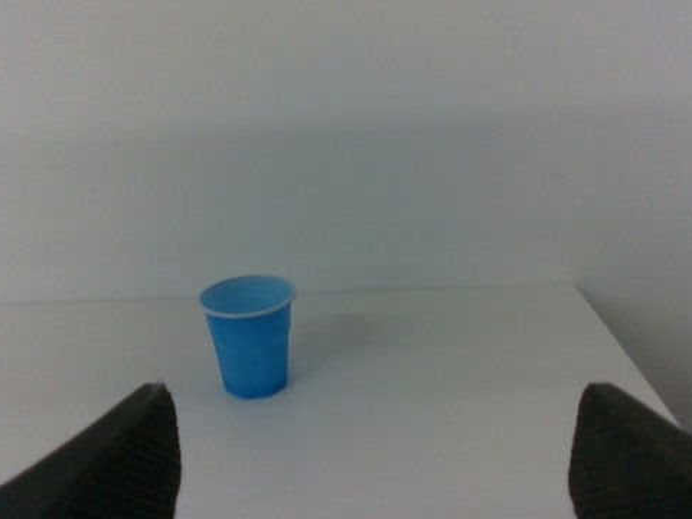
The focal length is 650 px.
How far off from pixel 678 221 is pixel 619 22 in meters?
0.200

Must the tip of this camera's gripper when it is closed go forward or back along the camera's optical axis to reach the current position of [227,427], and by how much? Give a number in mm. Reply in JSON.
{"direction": "forward", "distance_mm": 337}

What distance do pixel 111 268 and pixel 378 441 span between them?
0.355m

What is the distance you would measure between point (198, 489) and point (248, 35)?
1.243 feet

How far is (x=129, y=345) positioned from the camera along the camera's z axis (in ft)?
1.893

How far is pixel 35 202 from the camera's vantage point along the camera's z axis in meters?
0.626

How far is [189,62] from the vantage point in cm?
57.9

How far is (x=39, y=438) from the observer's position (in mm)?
452

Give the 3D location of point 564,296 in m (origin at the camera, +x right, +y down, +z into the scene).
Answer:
(0.212, 0.036, 0.640)

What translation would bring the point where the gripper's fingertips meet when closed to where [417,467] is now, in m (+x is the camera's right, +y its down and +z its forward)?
(0.040, 0.098, 0.291)

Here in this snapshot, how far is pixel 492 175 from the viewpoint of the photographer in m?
0.621

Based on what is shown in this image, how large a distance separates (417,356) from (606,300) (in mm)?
248

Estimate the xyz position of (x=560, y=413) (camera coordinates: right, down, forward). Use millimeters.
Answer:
(149, 107, 458)

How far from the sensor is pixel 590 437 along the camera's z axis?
0.366ft

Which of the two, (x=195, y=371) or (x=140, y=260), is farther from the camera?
(x=140, y=260)

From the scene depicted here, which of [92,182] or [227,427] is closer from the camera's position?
[227,427]

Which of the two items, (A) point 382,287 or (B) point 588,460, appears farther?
(A) point 382,287

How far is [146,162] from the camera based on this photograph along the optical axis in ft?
2.004

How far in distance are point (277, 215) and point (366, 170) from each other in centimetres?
9.7

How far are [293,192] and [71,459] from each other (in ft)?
1.789

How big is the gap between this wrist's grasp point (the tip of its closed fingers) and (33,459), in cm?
39.0

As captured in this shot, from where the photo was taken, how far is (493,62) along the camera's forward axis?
22.97 inches

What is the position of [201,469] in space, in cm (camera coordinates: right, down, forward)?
(-9.3, 13.4, 41.5)

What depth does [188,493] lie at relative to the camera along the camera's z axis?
1.291 feet

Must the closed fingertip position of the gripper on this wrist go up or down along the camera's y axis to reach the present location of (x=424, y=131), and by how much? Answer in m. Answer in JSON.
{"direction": "up", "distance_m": 0.151}

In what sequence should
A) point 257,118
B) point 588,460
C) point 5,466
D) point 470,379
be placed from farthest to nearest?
point 257,118 → point 470,379 → point 5,466 → point 588,460

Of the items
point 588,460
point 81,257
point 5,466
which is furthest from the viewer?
point 81,257
